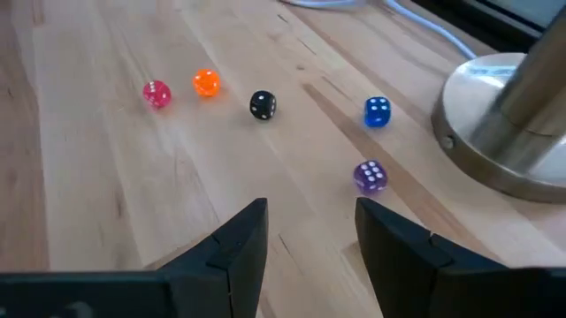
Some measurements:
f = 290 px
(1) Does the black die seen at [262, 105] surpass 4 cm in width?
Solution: no
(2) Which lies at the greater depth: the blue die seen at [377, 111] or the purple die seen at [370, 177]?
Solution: blue die
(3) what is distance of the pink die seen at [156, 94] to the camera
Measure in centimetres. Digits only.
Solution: 20.6
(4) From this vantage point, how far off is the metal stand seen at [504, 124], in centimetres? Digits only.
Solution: 15.7
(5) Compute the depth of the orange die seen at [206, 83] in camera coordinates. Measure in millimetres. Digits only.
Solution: 207
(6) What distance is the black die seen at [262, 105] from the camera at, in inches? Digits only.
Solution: 7.4
